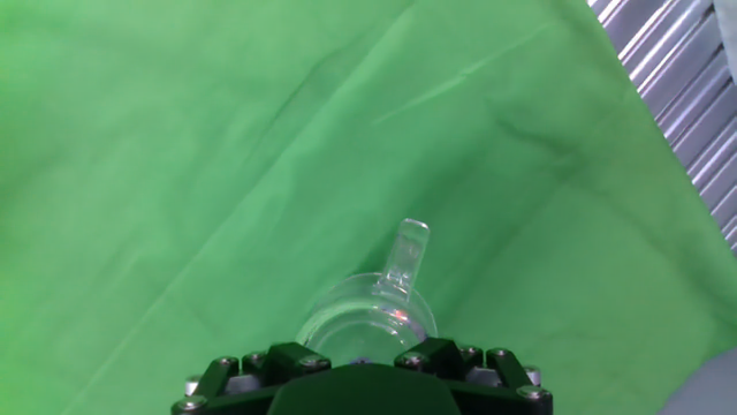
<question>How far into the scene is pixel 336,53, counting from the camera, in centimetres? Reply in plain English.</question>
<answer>Pixel 336,53 sits 29.4 centimetres from the camera.</answer>
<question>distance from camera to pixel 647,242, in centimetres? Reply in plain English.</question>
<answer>The depth of pixel 647,242 is 49.7 centimetres.</answer>
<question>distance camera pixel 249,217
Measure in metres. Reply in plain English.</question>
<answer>The z-distance from the camera to pixel 249,217 is 0.315 metres.</answer>
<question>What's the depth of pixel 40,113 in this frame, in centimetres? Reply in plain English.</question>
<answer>The camera is separated from pixel 40,113 by 24.7 centimetres.</answer>
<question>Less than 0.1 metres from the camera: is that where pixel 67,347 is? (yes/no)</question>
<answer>No.</answer>
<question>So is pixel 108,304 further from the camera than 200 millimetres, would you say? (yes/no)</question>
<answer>Yes.</answer>
